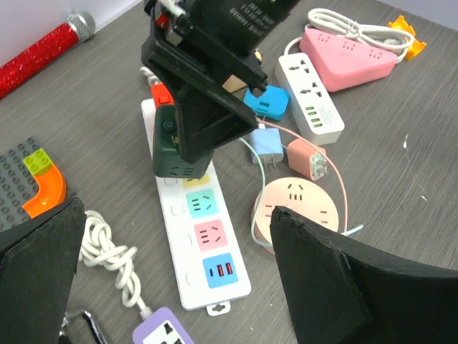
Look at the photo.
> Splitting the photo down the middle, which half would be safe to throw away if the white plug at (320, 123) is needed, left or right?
left
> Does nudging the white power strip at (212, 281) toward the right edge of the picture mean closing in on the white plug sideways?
yes
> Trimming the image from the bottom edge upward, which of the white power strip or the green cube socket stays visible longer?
the green cube socket
